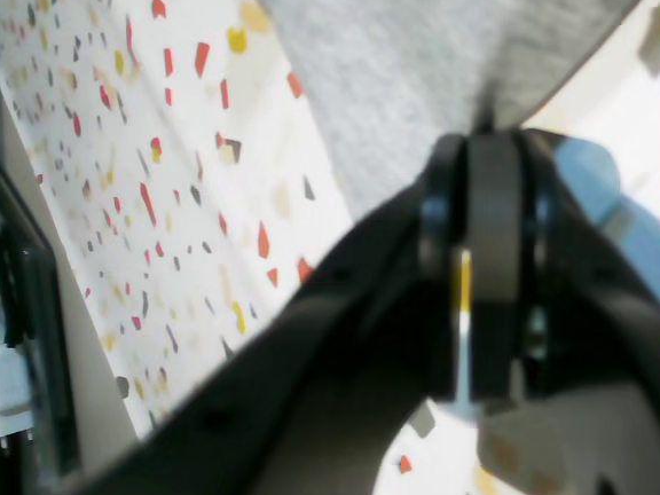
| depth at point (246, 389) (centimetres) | 7 |
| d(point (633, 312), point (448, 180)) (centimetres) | 4 |
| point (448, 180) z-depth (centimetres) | 10 |
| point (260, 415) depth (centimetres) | 7 |
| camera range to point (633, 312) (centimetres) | 7 |
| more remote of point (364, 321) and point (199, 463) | point (364, 321) |
